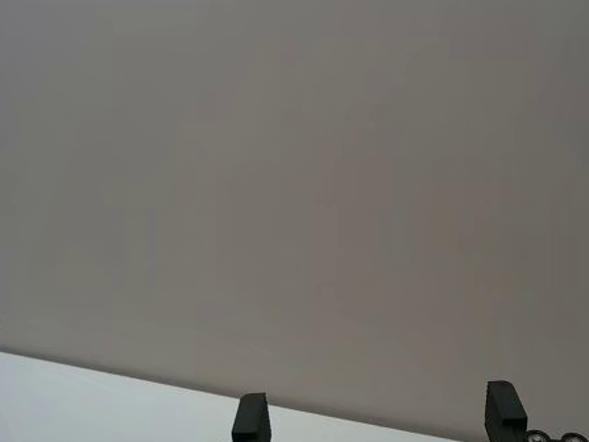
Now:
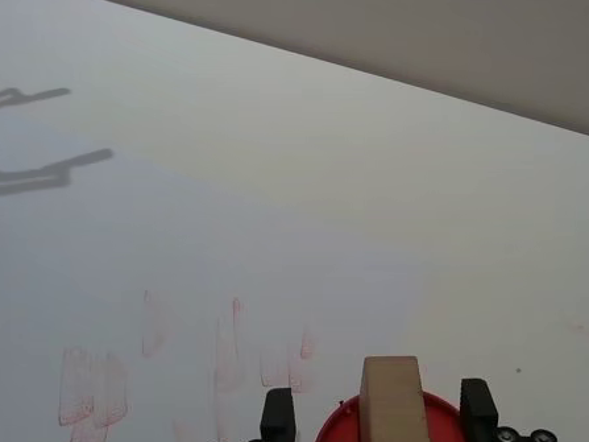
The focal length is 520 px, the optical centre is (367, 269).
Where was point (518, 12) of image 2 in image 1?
[426, 368]
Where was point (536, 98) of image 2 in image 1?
[454, 424]
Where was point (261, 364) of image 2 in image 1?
out of view
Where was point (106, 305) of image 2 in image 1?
out of view
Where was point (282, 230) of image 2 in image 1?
out of view
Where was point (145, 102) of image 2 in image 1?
out of view
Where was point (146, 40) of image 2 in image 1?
[120, 409]
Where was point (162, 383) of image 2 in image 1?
out of view
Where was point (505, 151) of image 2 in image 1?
out of view
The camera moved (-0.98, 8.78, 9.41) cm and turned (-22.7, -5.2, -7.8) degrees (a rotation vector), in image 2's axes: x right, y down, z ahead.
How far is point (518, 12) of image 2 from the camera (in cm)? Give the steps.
In image 1: (426, 368)
Lens distortion: small
Corrected for the turn = (426, 368) rotated by (22.7, 5.2, 7.8) degrees = (475, 170)
Shift in y = 170 - 12 = 158 px
Pixels from centre = 170 - 269 = -99 px
Depth = (focal length × move down - pixels from centre × move ahead) / shift = (520 × 8.78 - (-99) × 9.41) / 158 = (4565.6 - (-931.59)) / 158 = 5497.19 / 158 = 34.8 cm
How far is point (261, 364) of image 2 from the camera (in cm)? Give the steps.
In image 1: out of view, so can't triangulate
Depth by eye ≈ 21.5 cm
